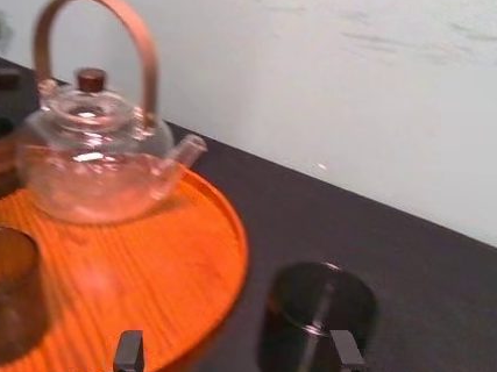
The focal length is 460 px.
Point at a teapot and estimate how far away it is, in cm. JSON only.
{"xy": [99, 159], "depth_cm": 38.2}
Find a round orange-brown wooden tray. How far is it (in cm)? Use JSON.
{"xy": [162, 274], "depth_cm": 36.0}
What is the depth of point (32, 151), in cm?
39.4
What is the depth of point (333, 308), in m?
0.312
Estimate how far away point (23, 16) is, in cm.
76.8
